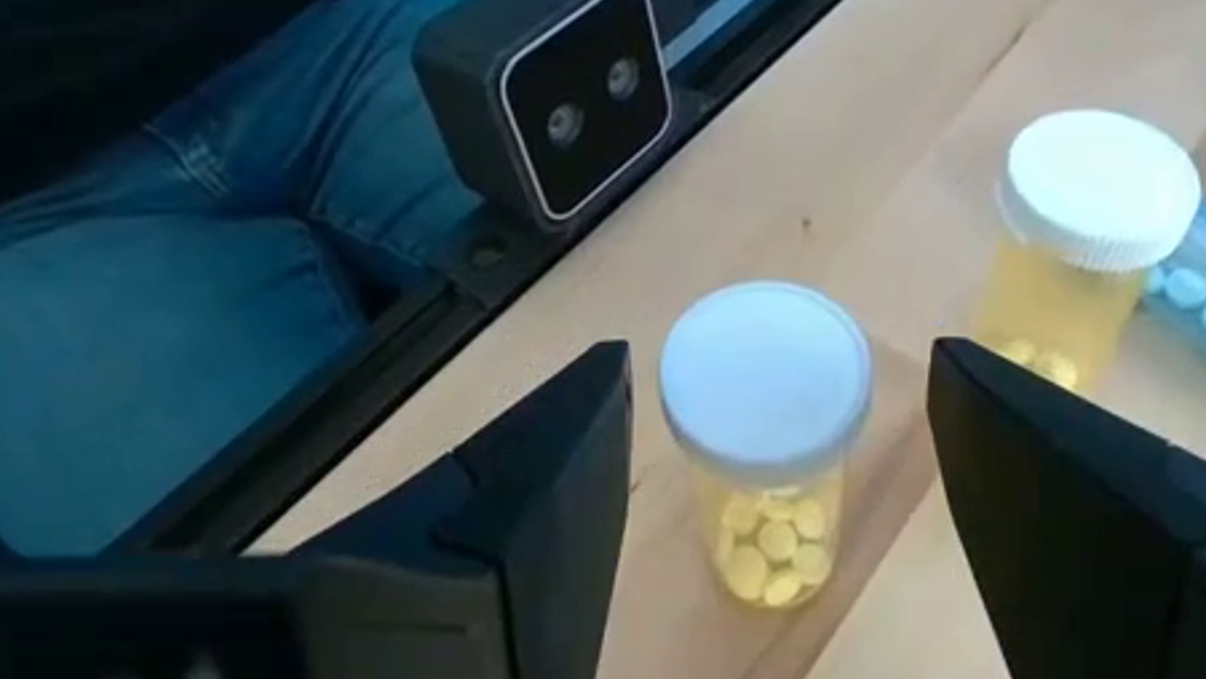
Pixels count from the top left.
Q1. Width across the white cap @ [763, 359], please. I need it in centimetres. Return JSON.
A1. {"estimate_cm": 2.6}

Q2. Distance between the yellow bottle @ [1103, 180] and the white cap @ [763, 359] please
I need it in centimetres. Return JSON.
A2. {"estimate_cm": 5.7}

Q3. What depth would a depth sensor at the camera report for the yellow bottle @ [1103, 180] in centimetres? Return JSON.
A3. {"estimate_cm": 12.4}

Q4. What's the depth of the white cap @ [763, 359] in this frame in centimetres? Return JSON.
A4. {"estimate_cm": 10.9}

